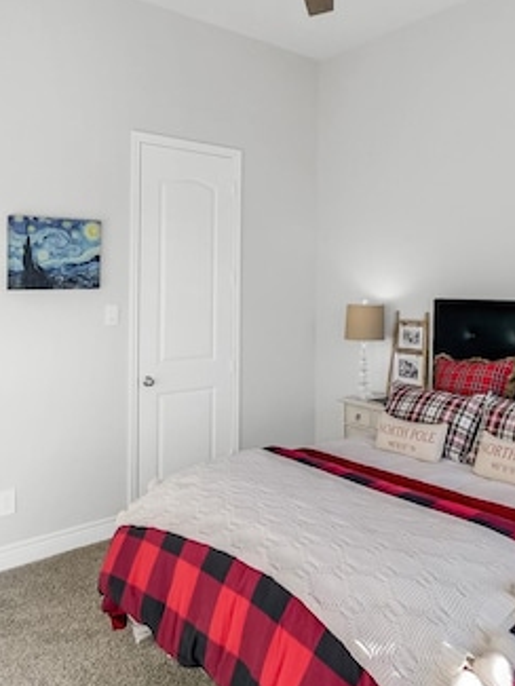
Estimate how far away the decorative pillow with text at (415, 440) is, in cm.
273.5
